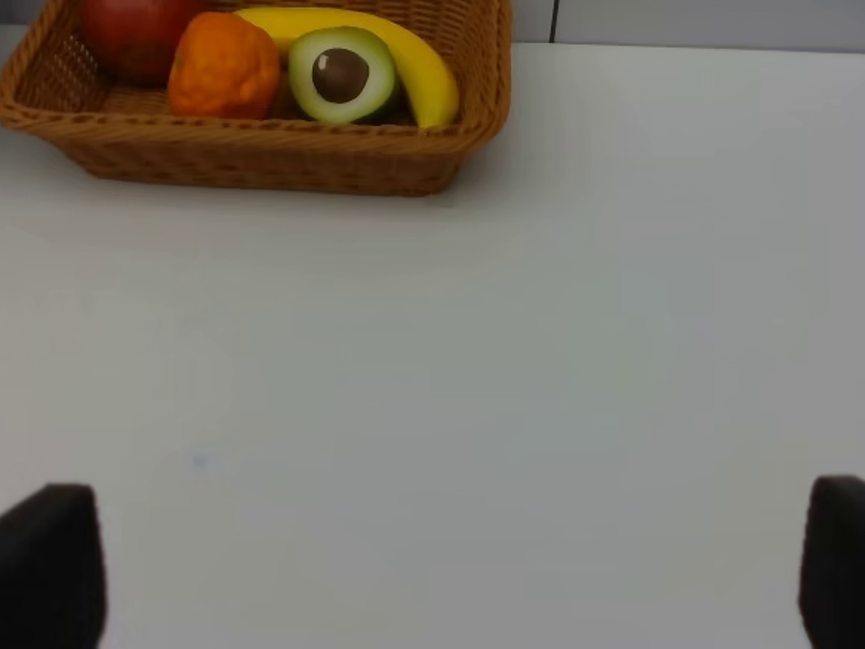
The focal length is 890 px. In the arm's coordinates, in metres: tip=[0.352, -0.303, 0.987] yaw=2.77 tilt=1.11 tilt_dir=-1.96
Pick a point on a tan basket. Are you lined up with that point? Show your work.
Tan basket: pixel (111, 126)
Spot straight below the gripper: below the picture
Offset right in the picture ≈ -0.169 m
Offset up in the picture ≈ 0.340 m
Picture right, in the arm's axes = (cos(yaw), sin(yaw)) = (cos(2.77), sin(2.77)) = (-0.932, 0.363)
Picture up, in the arm's axes = (-sin(yaw), cos(yaw)) = (-0.363, -0.932)
Move = offset right * picture right + offset up * picture up = -0.169 * (-0.932, 0.363) + 0.340 * (-0.363, -0.932) = (0.034, -0.378) m
Target = tip + move = (0.352, -0.303) + (0.034, -0.378) = (0.386, -0.681) m
Distance to move = sqrt(0.034^2 + (-0.378)^2) = 0.380 m
Lined up (within 0.02 m)? 0.380 >= 0.02, so no
